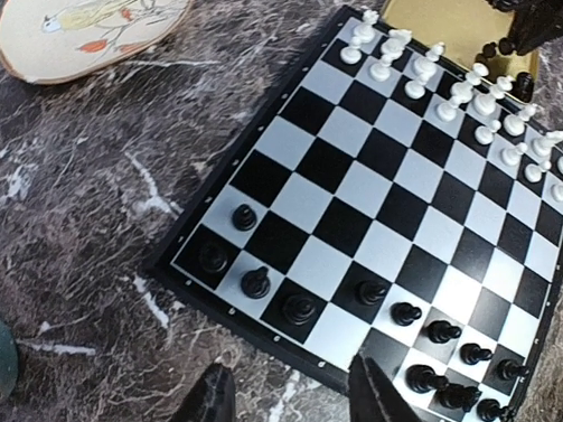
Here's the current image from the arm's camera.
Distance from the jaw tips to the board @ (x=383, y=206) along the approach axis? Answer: 6.4 in
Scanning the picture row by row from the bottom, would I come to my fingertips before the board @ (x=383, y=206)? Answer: Yes
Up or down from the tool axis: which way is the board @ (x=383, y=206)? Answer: Down
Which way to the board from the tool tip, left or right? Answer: Right
